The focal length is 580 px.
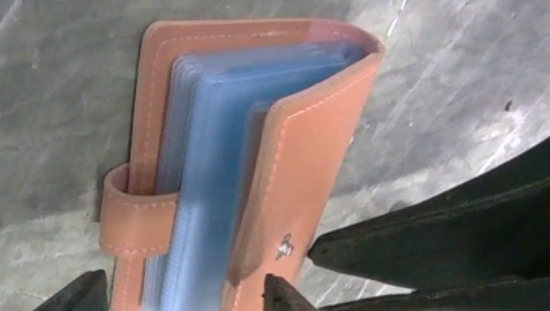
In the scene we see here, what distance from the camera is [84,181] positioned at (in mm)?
161

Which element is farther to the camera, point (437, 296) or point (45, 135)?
point (437, 296)

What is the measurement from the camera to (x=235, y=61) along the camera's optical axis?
0.164 metres

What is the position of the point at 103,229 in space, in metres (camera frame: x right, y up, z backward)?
(-0.051, -0.022, -0.167)

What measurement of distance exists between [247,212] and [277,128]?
0.024 meters

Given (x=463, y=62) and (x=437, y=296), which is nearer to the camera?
(x=437, y=296)

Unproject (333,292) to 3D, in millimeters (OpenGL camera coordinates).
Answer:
(29, -69, -292)

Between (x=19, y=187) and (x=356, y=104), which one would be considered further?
(x=356, y=104)

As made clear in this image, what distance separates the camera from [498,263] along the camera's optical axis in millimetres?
215

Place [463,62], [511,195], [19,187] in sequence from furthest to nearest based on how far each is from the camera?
[463,62], [511,195], [19,187]

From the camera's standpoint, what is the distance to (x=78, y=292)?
0.119 m

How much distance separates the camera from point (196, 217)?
17.5 centimetres

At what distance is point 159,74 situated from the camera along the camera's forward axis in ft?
0.517

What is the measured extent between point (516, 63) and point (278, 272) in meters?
0.178

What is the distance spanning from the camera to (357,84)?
166 millimetres

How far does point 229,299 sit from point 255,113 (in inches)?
2.02

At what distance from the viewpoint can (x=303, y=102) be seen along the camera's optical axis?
14.1 cm

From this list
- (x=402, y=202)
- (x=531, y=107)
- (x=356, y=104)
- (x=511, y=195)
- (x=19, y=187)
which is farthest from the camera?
(x=531, y=107)

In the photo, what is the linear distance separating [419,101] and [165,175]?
0.421 feet

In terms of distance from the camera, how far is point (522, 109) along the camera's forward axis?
323mm

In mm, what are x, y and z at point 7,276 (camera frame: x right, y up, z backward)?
(-78, -35, -159)

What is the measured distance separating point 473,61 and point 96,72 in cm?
17.6

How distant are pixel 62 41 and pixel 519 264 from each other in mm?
172
